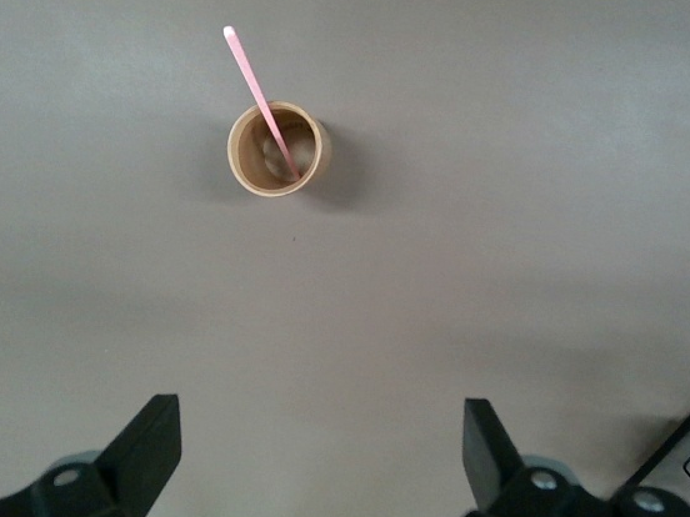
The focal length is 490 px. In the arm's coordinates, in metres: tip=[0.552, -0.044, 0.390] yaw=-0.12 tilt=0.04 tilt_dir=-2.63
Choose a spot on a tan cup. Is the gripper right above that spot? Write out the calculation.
Tan cup: at (259, 165)
Where the gripper would land: (355, 237)
Gap right in the image: about -0.096 m
Gap up in the image: about 0.083 m
Image right, in the arm's axes = (cos(yaw), sin(yaw)) = (cos(-0.12), sin(-0.12)) = (0.993, -0.120)
Image up, in the arm's axes = (-sin(yaw), cos(yaw)) = (0.120, 0.993)
Move = gap right * image right + gap up * image up = -0.096 * (0.993, -0.120) + 0.083 * (0.120, 0.993) = (-0.085, 0.094) m
Target = tip + move = (0.552, -0.044) + (-0.085, 0.094) = (0.467, 0.050) m
Length of the move = sqrt((-0.085)^2 + 0.094^2) = 0.127 m
Lined up (within 0.02 m)? 0.127 >= 0.02, so no
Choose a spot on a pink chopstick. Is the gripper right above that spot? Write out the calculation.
Pink chopstick: at (234, 43)
Where the gripper would land: (355, 237)
Gap right in the image: about -0.078 m
Gap up in the image: about 0.169 m
Image right, in the arm's axes = (cos(yaw), sin(yaw)) = (cos(-0.12), sin(-0.12)) = (0.993, -0.120)
Image up, in the arm's axes = (-sin(yaw), cos(yaw)) = (0.120, 0.993)
Move = gap right * image right + gap up * image up = -0.078 * (0.993, -0.120) + 0.169 * (0.120, 0.993) = (-0.057, 0.177) m
Target = tip + move = (0.552, -0.044) + (-0.057, 0.177) = (0.495, 0.133) m
Length of the move = sqrt((-0.057)^2 + 0.177^2) = 0.186 m
Lined up (within 0.02 m)? 0.186 >= 0.02, so no
